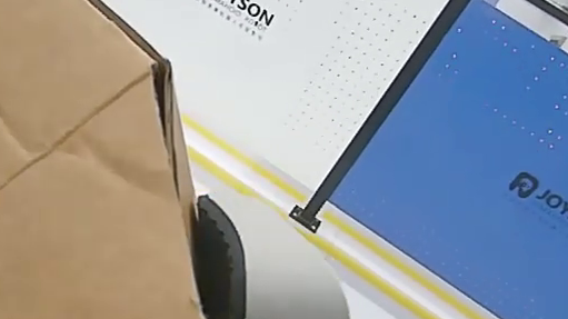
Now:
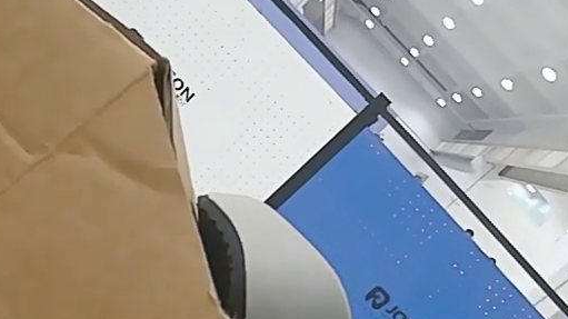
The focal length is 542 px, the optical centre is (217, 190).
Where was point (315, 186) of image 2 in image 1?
[426, 79]
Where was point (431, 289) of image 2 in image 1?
out of view
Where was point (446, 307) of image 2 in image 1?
out of view
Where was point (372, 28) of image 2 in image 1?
out of view
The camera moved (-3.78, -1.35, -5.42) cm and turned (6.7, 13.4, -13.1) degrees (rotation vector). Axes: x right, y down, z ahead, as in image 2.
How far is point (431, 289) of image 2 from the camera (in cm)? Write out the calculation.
In image 1: out of view, so can't triangulate
Depth: about 214.3 cm
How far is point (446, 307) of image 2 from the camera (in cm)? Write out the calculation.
In image 1: out of view, so can't triangulate
Depth: about 214.5 cm
